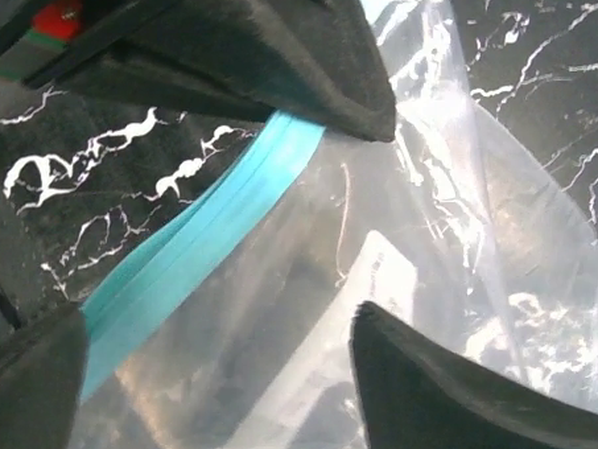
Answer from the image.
What is the distance between the camera and the point at column 79, row 373? Report lengths in meters. Leave out the unit. 0.134
What is the distance between the camera and the point at column 537, row 274? Report lengths in meters. Leave out the unit. 0.331
What is the distance between the camera and the point at column 283, row 107? Report lengths in meters. Leave out the unit. 0.123
What is the distance between the camera and the point at column 580, row 193? Report lengths in meters. Leave out the unit. 0.339
What is the distance between the camera and the point at column 561, row 242? Report lengths in meters. Leave out the unit. 0.335
What is the distance between the camera and the point at column 271, row 357? Report lengths in meters. Leave out the unit. 0.301
